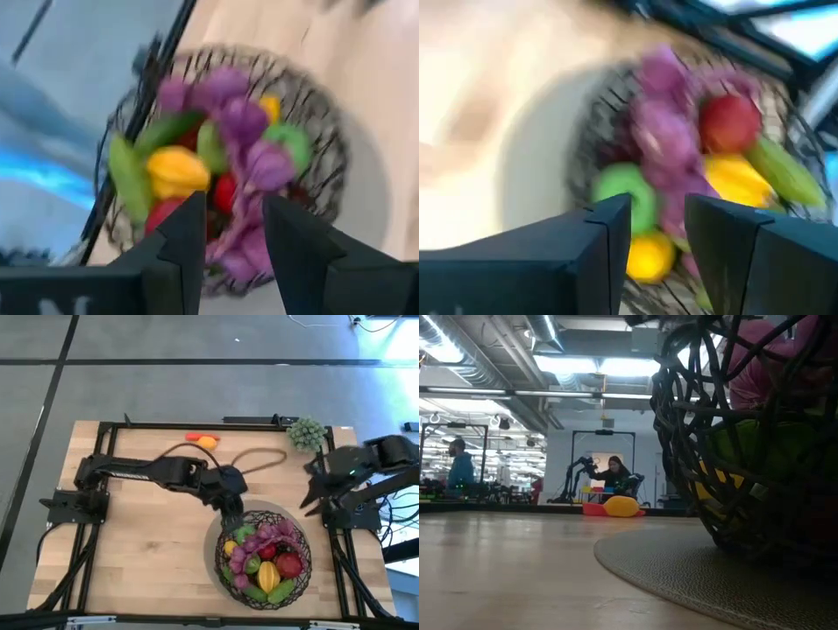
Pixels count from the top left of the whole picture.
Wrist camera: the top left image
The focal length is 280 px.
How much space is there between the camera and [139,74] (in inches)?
19.46

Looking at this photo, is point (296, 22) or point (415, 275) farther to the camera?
point (296, 22)

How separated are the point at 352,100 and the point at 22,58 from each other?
2.269 m

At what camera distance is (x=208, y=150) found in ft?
1.225

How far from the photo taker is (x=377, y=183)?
0.391 metres

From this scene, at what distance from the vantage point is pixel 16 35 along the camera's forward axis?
208.6cm

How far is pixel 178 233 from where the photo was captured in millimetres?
70

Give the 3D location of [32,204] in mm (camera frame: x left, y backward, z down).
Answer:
(932, -1480, 247)

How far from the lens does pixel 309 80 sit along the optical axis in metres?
0.469

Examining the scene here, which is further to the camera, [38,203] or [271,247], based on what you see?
[38,203]

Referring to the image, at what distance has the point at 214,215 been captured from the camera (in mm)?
360

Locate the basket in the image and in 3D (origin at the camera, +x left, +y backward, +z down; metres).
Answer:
(298, 88), at (-0.147, -0.469, -0.115)

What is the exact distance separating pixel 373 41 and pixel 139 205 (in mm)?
455

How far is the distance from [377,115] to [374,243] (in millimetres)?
189

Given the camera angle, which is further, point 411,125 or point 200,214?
point 411,125

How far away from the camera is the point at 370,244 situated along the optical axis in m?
0.367

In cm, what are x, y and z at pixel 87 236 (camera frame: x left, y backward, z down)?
(19.1, -44.2, 12.4)

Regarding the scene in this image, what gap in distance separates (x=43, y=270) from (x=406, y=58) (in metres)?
0.553
